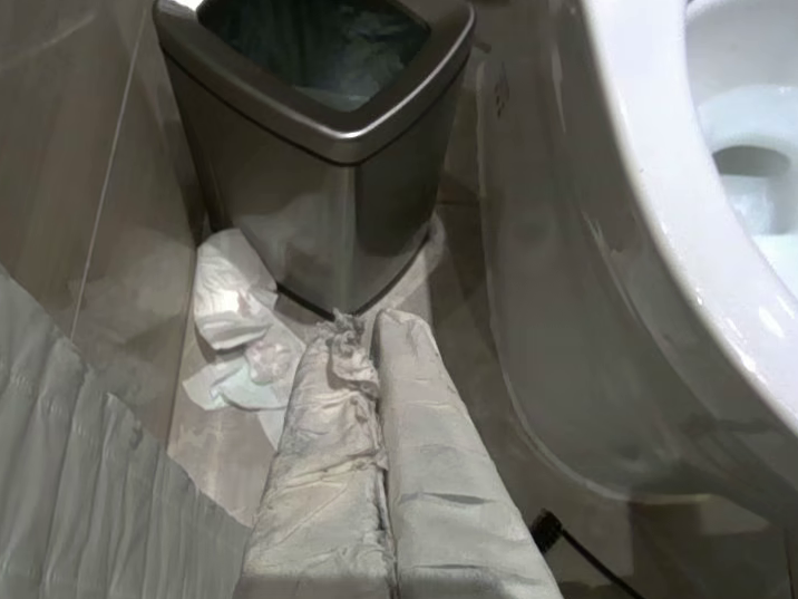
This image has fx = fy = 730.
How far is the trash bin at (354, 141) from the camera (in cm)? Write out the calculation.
Physical size ≈ 22.5 cm
Opposite edges: (188, 141), (447, 141)
Size in pixels = 447 - 188 = 259 px
Depth = focal length · physical size / size in pixels = 730 · 22.5 / 259 = 63.4 cm
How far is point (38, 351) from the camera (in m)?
0.224
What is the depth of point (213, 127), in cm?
60.5
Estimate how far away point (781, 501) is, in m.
0.362
